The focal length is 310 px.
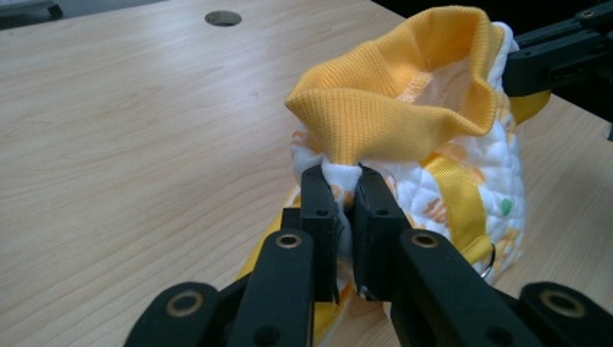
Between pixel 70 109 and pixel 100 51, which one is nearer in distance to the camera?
pixel 70 109

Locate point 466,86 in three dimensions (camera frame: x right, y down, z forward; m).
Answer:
(0.063, -0.034, 0.123)

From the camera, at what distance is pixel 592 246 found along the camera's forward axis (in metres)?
0.247

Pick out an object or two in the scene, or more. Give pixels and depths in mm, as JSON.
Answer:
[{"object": "ribbed yellow collar", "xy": [391, 109], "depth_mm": 93}]

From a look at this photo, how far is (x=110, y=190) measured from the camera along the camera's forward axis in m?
0.234

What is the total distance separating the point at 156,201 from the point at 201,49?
0.220 metres

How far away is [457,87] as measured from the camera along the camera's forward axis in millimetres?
127

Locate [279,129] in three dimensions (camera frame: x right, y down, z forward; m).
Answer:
(-0.026, -0.042, 0.297)

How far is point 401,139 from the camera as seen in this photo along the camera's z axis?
0.097 meters

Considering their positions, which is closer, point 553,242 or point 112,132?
point 553,242

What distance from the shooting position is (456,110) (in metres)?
0.126

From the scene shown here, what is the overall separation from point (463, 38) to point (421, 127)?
50 millimetres

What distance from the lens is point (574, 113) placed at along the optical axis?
0.370 meters

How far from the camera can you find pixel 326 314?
87 mm

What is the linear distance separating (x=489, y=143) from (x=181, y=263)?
0.613 feet

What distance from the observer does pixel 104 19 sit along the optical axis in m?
0.394

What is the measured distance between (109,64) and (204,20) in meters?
0.143

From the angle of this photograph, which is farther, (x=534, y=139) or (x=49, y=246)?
(x=534, y=139)
